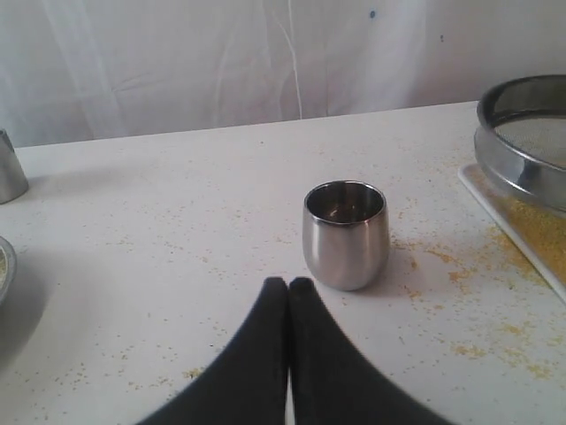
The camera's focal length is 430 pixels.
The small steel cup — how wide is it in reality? About 7.1 cm.
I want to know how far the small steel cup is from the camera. About 33.3 cm.
